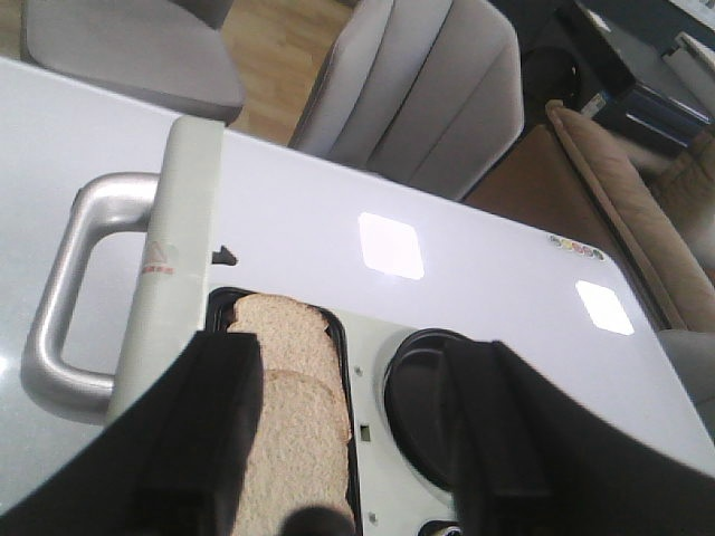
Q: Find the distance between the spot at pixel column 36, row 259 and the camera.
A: 484 mm.
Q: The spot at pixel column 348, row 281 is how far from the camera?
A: 660 mm.
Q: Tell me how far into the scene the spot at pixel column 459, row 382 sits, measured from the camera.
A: 97 mm.
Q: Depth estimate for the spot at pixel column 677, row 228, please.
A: 1705 mm.
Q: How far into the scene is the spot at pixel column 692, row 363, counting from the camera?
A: 954 mm.
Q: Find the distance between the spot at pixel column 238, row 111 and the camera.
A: 1313 mm.
